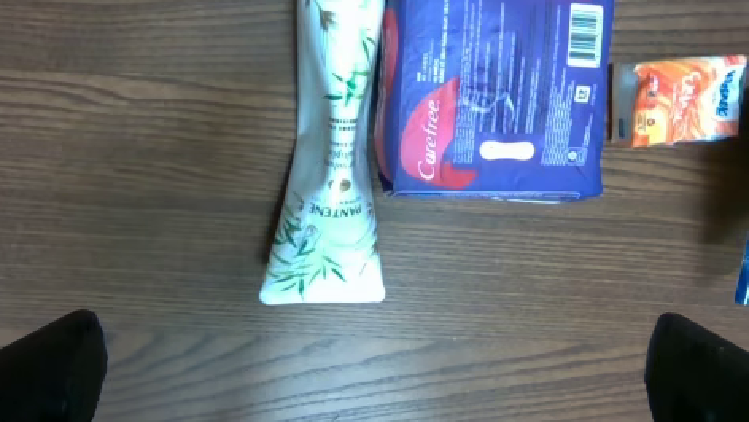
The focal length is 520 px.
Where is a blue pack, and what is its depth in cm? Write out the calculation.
Pixel: (492, 93)
Edges: (381, 75), (607, 91)
Apparent size = sqrt((607 - 381)^2 + (91 - 75)^2) = 227 px
Physical size ≈ 12.1 cm
Distance = focal length * physical size / apparent size = 520 * 12.1 / 227 = 27.7 cm
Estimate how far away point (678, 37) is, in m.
0.332
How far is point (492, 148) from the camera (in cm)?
27.4
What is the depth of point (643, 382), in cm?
8.9
